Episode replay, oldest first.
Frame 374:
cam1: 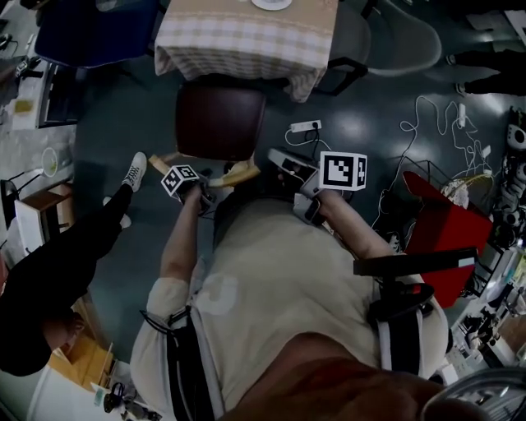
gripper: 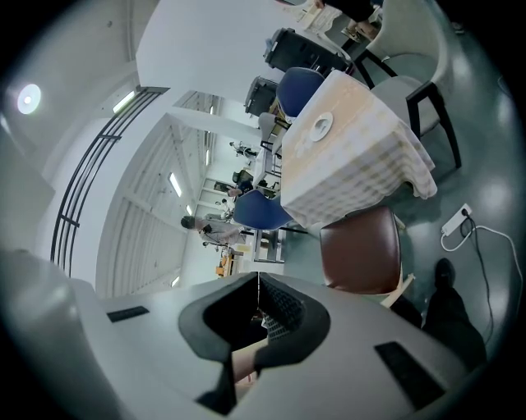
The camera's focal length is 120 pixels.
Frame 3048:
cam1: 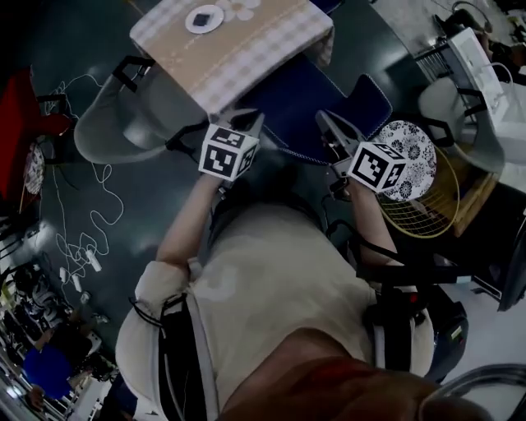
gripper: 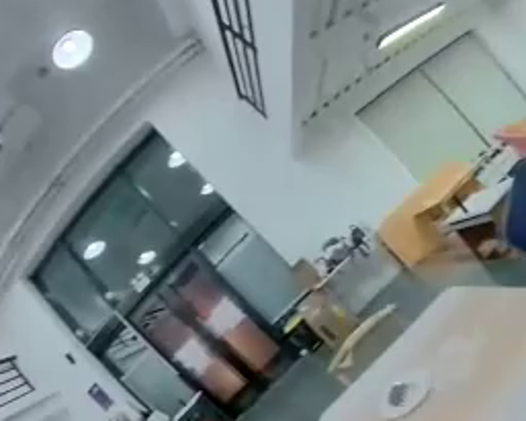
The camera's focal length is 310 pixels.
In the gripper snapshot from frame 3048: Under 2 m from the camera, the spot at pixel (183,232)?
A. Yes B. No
B
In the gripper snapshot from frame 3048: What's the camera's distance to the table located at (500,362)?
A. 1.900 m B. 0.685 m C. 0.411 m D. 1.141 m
C
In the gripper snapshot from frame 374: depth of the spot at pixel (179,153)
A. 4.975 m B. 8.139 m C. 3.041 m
C
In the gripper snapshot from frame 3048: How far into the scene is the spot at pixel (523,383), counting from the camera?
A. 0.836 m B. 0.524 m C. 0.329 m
C
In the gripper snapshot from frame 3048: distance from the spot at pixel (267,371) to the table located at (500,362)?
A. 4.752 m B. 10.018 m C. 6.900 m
A
